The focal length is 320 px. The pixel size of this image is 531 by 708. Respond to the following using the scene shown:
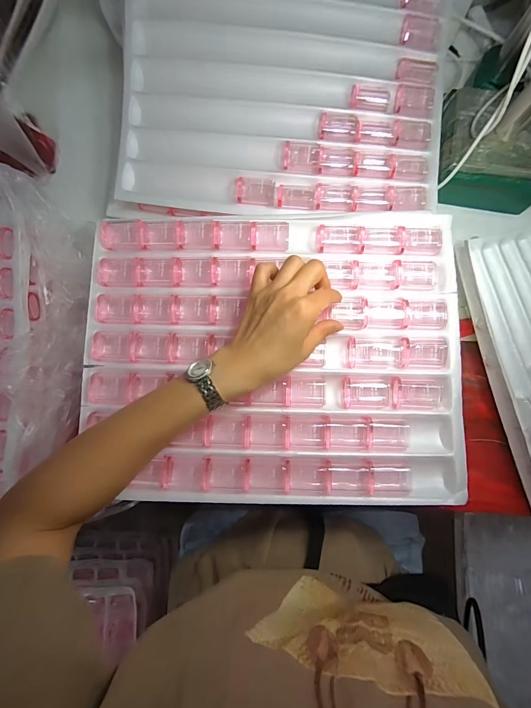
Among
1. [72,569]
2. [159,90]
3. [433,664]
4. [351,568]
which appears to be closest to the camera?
[433,664]

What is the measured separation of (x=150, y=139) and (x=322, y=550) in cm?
54.9

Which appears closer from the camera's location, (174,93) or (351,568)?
(351,568)

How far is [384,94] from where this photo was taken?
0.381m

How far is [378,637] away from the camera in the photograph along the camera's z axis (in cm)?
23.7

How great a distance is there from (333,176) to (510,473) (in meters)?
0.414

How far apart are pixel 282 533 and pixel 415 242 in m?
0.363

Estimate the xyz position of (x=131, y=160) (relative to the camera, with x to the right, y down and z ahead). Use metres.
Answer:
(-0.170, -0.246, 0.400)

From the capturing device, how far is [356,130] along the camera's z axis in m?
0.383

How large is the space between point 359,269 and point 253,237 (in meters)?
0.118

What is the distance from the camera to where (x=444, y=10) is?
15.37 inches

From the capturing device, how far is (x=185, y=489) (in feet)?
1.044

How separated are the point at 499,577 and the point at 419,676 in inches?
23.42

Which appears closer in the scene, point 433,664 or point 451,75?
point 433,664

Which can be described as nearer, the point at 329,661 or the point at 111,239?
the point at 329,661

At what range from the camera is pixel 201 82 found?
43.1cm

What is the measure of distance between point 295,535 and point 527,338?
347mm

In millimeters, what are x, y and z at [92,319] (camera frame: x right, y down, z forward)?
(-185, -37, 338)

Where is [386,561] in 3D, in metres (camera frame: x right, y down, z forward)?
(0.148, 0.254, 0.388)

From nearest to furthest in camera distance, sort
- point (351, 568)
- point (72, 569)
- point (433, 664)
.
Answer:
point (433, 664) → point (351, 568) → point (72, 569)

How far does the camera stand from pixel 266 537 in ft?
1.233

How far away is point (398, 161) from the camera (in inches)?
15.01

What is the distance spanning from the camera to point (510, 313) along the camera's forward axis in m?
0.359
